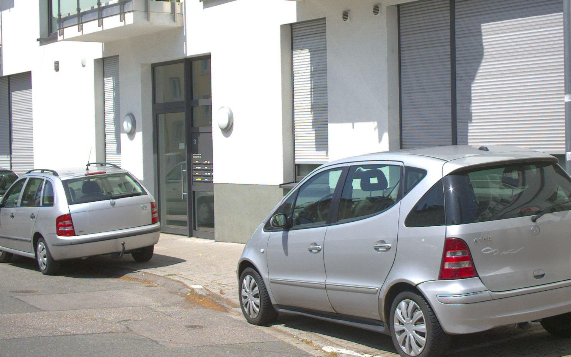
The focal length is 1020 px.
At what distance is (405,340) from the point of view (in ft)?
25.0

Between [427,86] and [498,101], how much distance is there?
121cm

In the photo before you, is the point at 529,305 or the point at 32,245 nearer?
the point at 529,305

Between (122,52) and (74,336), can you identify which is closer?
(74,336)

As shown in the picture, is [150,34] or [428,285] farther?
[150,34]

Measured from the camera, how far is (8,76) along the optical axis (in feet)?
80.1

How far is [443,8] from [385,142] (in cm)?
188

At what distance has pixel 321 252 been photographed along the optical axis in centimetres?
887

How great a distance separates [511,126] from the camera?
11.9 metres

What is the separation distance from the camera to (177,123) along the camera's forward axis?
757 inches

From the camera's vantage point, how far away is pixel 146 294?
12054 millimetres

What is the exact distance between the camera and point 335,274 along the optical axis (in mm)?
8418

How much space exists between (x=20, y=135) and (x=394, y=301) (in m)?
18.3

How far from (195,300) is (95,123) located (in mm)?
9598

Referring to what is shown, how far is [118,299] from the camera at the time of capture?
11715 millimetres

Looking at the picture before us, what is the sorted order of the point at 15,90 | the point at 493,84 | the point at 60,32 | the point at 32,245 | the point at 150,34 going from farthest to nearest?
the point at 15,90 → the point at 60,32 → the point at 150,34 → the point at 32,245 → the point at 493,84

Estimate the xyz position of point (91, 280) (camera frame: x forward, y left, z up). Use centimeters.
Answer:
(1344, 254, -139)

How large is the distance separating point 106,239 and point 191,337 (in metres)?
4.93

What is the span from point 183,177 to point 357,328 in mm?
11376

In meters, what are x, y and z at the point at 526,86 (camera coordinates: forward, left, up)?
(11.73, -2.80, 1.01)

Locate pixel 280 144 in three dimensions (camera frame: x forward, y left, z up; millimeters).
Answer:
(15309, 41, 458)

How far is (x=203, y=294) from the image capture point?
12090 mm

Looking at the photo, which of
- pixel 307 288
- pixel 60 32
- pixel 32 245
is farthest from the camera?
pixel 60 32
